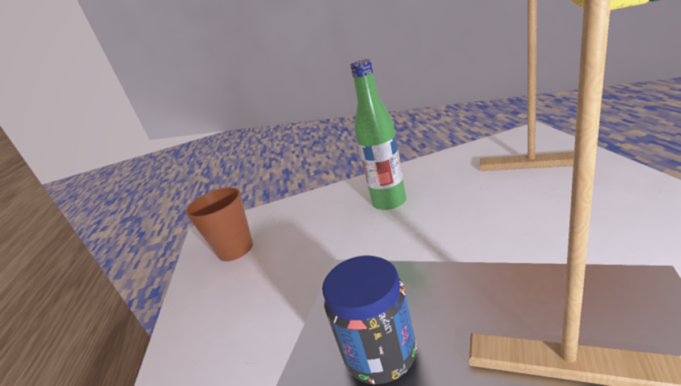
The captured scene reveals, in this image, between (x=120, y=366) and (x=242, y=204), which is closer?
(x=242, y=204)

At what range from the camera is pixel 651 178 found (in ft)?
1.692

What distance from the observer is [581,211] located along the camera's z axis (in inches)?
9.50

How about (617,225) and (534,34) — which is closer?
(617,225)

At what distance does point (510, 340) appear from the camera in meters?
0.343

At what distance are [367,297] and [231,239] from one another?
31.8cm

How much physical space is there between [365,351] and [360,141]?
32.4cm

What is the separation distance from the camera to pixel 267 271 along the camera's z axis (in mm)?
541

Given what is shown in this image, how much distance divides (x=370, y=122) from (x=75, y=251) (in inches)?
23.16

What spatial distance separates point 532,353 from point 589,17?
27.2 centimetres

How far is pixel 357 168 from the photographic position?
2.725m

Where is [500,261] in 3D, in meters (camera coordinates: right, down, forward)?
(0.193, 0.083, 0.447)

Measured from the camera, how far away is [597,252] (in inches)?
16.71

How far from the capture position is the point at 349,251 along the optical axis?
0.536 m

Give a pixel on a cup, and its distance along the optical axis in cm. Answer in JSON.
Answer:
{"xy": [222, 223], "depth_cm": 54.6}

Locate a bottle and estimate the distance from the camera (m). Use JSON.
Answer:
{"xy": [377, 141], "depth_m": 0.550}

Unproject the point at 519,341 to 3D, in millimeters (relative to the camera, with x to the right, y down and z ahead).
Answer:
(164, 136, 340)

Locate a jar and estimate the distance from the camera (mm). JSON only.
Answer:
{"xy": [370, 318], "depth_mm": 309}

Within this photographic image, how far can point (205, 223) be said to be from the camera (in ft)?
1.770

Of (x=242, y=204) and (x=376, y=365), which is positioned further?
(x=242, y=204)
